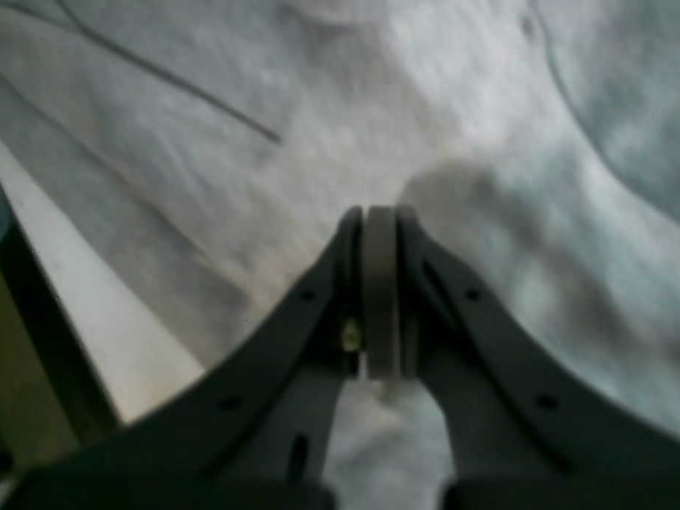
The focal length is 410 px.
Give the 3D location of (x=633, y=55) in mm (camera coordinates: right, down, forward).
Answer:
(90, -62, 115)

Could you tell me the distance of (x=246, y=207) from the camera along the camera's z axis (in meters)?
0.188

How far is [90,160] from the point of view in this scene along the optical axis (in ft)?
0.795

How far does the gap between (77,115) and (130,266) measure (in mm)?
93

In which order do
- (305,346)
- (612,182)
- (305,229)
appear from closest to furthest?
(305,346), (612,182), (305,229)

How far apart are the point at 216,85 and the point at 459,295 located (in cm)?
16.5

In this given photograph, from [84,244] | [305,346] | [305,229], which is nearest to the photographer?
[305,346]

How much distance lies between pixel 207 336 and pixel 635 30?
0.206 metres

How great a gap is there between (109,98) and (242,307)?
137 millimetres

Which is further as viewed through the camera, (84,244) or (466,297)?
(84,244)

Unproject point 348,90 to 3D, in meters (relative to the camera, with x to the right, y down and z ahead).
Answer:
(0.004, -0.065, 0.162)

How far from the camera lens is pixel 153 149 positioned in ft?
0.704

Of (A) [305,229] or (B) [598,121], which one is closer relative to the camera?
(B) [598,121]

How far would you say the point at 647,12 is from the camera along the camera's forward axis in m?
0.112

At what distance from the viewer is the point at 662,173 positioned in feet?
0.363

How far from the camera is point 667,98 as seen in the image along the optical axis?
110 millimetres

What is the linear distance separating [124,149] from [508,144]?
19.3 cm

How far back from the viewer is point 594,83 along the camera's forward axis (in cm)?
12.0

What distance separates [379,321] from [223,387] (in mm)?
40

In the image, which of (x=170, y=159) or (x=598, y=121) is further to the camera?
(x=170, y=159)

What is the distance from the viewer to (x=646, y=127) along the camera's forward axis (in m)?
0.113

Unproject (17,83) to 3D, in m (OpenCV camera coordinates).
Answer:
(-0.193, -0.104, 0.269)

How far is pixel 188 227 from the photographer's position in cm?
20.7
